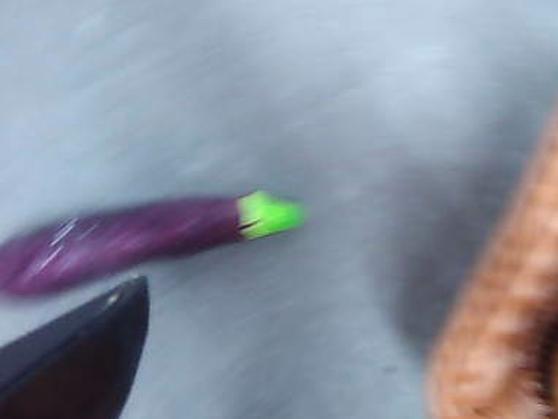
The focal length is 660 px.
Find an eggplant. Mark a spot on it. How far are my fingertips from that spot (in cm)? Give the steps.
Where the fingertips would meet: pixel (372, 294), depth ≈ 13.3 cm
Eggplant: pixel (130, 244), depth ≈ 36.5 cm
Forward = object depth - fingertip depth = 36.5 - 13.3 = 23.2 cm
Right of the fingertips ≈ -13.3 cm
Down from the fingertips ≈ 1.9 cm
Distance = sqrt(forward^2 + right^2 + down^2) = sqrt(23.2^2 + (-13.3)^2 + 1.9^2) = 26.8 cm
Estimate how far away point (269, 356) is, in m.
0.369
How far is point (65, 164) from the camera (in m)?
0.423
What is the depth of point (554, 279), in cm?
35.1
